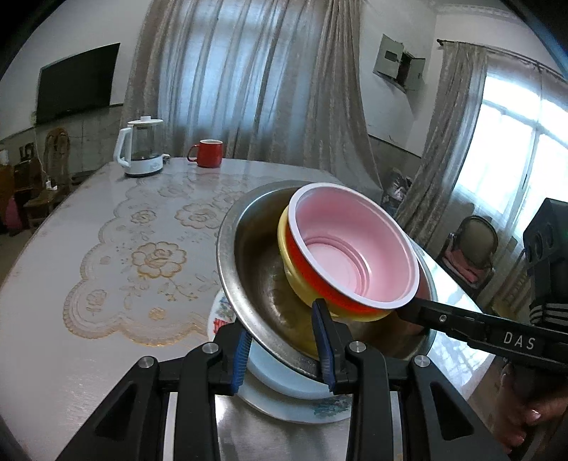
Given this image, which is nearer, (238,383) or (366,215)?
(238,383)

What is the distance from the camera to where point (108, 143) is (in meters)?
1.296

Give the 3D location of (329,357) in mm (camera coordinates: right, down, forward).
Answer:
(18, 41, 72)

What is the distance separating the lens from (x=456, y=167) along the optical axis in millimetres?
1580

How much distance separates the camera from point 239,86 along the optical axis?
135.6 centimetres

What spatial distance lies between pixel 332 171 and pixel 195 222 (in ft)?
5.359

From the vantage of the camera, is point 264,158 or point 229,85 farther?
point 264,158

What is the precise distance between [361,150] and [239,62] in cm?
132.3

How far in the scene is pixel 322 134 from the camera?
1.645 metres

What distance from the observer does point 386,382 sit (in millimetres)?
54

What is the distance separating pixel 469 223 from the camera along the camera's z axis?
1.418 metres

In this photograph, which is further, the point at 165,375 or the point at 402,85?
the point at 402,85

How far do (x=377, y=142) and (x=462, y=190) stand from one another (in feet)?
3.640

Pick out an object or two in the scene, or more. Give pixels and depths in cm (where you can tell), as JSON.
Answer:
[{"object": "white plate", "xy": [284, 383], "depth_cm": 14.8}, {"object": "round table", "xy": [89, 319]}, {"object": "wall TV", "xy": [76, 82]}, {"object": "yellow bowl", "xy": [305, 287], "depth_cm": 12.4}, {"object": "steel basin", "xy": [256, 270], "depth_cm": 15.2}, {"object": "floral plate", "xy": [222, 312], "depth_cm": 20.0}]

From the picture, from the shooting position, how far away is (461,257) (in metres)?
1.444

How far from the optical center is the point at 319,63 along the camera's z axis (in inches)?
50.27

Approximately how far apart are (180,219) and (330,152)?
1.646 m

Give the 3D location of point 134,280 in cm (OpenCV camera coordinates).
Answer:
(-19.9, 4.5, 24.3)
